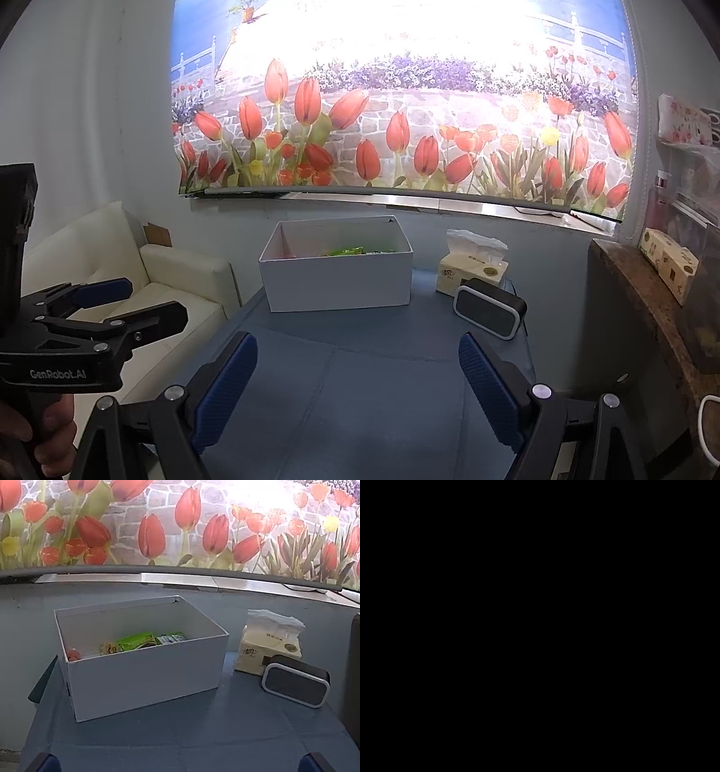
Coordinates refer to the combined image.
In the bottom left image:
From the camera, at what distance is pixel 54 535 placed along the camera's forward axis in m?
0.588

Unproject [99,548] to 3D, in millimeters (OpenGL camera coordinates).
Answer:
(-179, 178, -617)

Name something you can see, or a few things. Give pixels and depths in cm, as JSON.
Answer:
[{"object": "tissue box", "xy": [268, 647], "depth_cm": 58.3}, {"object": "white open box", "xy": [140, 671], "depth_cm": 45.4}, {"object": "black speaker", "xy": [297, 680], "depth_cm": 52.9}]

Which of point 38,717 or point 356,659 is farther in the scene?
point 356,659

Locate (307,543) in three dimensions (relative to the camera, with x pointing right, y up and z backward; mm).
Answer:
(321, 222, -671)

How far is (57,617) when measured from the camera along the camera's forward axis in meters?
0.549

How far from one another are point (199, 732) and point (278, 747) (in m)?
0.137

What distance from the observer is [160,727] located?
450 mm

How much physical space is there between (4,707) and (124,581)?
23.85 inches

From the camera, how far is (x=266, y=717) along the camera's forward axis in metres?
0.497

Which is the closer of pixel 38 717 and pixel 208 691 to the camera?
pixel 38 717

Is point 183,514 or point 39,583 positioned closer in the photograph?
point 183,514

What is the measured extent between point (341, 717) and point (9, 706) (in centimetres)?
127.3

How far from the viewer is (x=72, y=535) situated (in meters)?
0.596

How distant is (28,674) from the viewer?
779 millimetres

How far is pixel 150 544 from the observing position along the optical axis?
2.075ft

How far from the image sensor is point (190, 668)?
50.3 cm

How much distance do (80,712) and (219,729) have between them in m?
0.234
